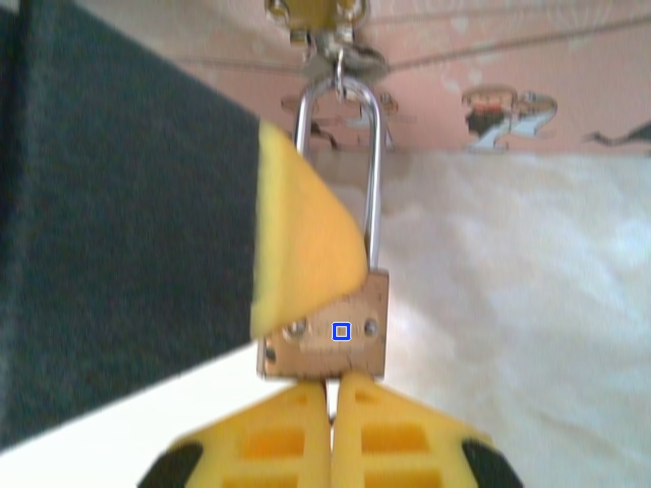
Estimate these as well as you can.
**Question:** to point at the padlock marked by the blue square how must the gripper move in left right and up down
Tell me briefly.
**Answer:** Roughly 0.003 m right and 0.015 m up.

